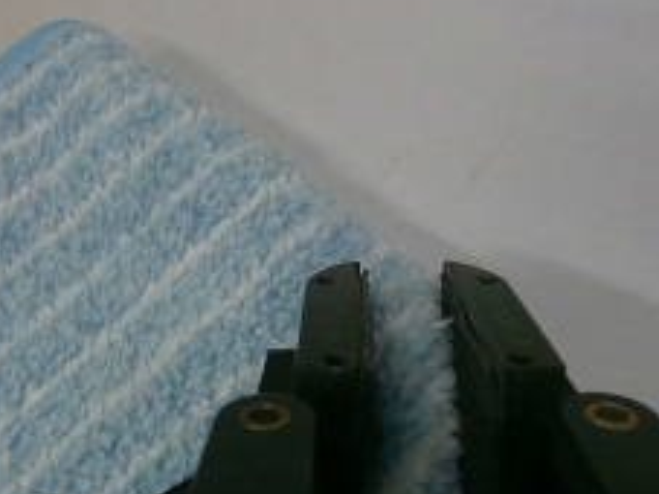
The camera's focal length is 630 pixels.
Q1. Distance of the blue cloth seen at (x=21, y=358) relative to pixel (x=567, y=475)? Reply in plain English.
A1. I get 10.1 centimetres.

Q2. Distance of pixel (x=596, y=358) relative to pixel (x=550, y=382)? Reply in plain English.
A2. I get 4.4 centimetres.

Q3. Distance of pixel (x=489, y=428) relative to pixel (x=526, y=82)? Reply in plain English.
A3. I get 9.1 centimetres.

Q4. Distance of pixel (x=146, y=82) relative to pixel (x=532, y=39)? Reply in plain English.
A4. I get 8.9 centimetres.

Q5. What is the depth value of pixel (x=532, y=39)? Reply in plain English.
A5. Depth: 14.3 centimetres.

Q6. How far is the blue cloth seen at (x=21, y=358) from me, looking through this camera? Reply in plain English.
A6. Maybe 12.0 centimetres.

